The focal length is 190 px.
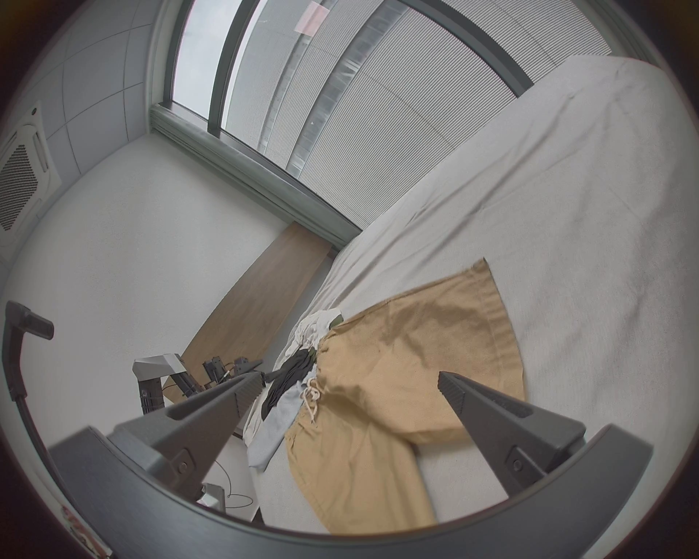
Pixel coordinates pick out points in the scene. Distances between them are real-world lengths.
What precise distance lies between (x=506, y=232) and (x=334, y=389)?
378mm

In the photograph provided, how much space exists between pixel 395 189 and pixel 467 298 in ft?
3.568

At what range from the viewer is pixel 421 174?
0.989 m

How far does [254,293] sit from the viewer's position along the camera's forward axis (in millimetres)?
1123

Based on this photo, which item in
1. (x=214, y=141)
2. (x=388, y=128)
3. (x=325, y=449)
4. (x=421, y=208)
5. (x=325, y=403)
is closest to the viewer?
(x=325, y=449)

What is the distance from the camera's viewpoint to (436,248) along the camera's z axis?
15.26 inches

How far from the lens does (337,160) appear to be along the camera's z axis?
1135mm

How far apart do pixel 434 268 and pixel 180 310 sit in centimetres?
131.0

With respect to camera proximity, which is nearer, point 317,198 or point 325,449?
point 325,449

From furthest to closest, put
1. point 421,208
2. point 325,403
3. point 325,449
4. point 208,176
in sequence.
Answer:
1. point 208,176
2. point 421,208
3. point 325,403
4. point 325,449

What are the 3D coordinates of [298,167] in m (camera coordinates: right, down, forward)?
(-0.378, -0.853, 1.274)

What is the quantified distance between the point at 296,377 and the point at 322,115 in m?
1.383

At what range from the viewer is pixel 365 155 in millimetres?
1043

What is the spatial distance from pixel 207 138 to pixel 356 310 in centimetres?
176.2

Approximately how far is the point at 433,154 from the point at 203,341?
165.6cm

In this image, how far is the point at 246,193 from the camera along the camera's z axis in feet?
4.671

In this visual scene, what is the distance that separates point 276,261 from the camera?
50.45 inches

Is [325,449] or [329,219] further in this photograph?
[329,219]

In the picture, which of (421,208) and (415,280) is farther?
(421,208)

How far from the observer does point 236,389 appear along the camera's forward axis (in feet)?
0.220

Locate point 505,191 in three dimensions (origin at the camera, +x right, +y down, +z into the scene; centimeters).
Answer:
(30.1, -17.0, 27.6)

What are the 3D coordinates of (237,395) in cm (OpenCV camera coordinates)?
(-4.8, 5.0, 6.6)

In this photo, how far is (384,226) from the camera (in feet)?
2.978
